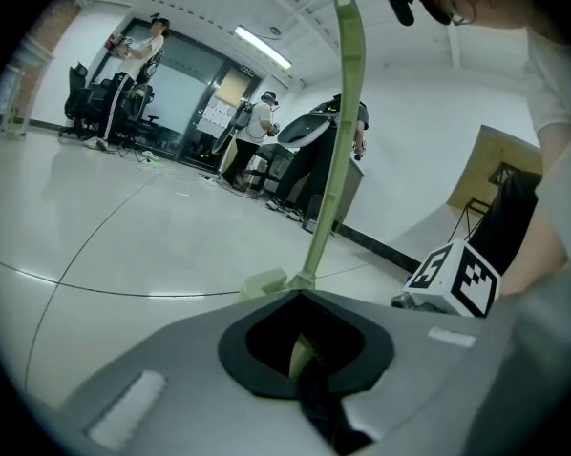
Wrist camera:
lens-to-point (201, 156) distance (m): 2.67
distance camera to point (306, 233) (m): 0.96
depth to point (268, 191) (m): 2.74
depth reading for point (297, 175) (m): 1.35
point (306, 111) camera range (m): 2.26
